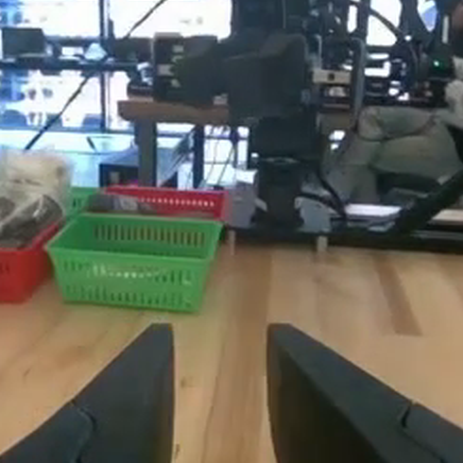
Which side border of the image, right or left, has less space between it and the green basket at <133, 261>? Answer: left
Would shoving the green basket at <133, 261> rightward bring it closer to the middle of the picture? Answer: yes
